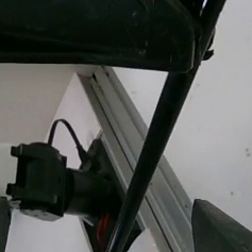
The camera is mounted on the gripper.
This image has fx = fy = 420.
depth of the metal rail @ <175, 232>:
0.455 metres
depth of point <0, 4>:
0.116 metres
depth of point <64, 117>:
0.786 metres
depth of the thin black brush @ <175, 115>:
0.122 metres
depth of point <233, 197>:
0.382 metres
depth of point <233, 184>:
0.386 metres
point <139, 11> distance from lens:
0.106 metres
